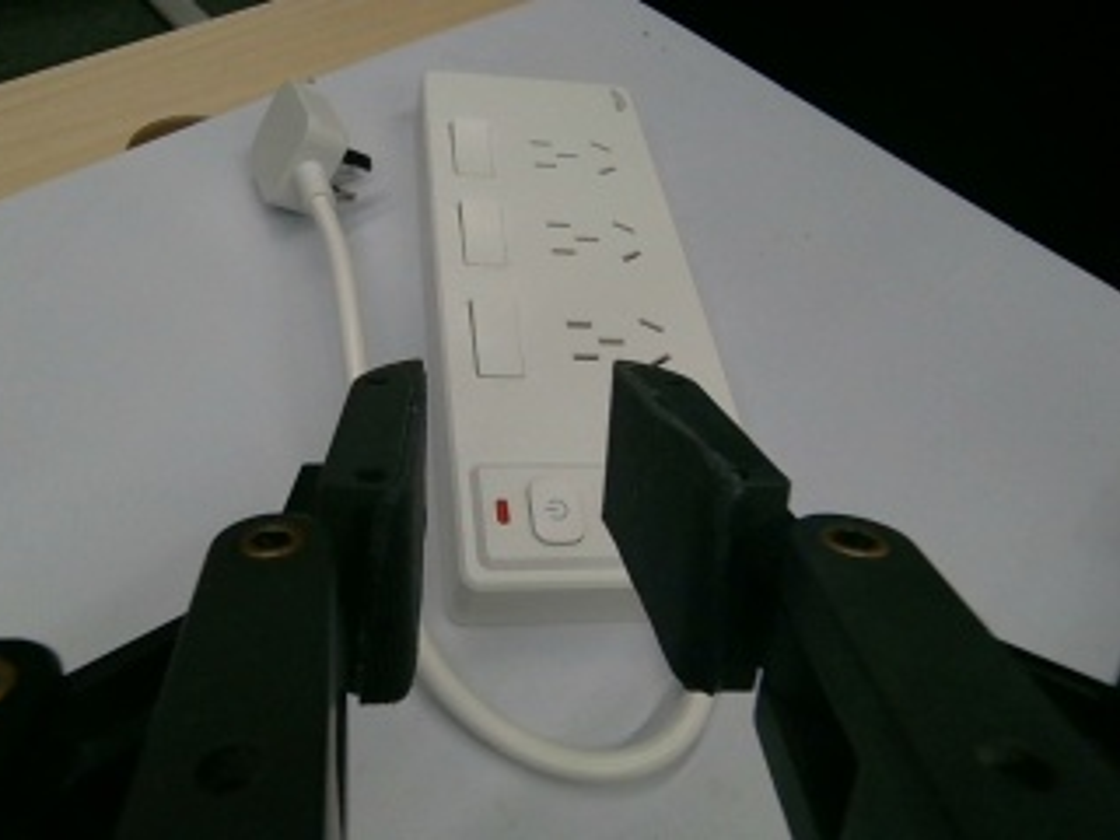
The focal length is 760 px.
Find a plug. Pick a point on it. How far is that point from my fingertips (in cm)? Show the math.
Where the fingertips would meet: at (533, 434), depth ≈ 11.2 cm
Plug: at (299, 152), depth ≈ 24.7 cm
Forward = object depth - fingertip depth = 24.7 - 11.2 = 13.5 cm
Right of the fingertips ≈ -6.4 cm
Down from the fingertips ≈ -8.9 cm
Straight-line distance = sqrt(forward^2 + right^2 + down^2) = sqrt(13.5^2 + (-6.4)^2 + (-8.9)^2) = 17.4 cm
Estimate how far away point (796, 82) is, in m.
0.42
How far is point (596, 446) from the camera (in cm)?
20.5
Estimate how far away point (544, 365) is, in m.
0.22
